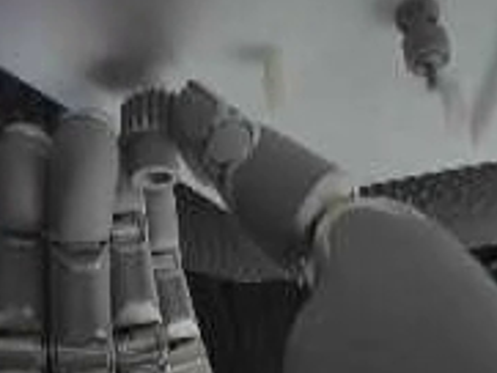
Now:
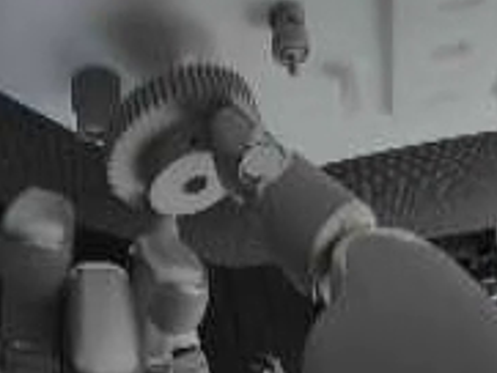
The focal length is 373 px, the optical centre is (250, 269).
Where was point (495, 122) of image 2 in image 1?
out of view
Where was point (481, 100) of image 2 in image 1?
out of view
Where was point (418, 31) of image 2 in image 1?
out of view
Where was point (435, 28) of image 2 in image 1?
out of view
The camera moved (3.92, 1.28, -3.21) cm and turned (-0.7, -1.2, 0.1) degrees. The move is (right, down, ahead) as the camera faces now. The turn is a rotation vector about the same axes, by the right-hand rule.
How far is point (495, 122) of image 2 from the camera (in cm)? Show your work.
Same point in image 1: out of view, so can't triangulate
Estimated depth ~ 20.7 cm
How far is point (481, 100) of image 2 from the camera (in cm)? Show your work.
Same point in image 1: out of view, so can't triangulate
Estimated depth ~ 17.9 cm
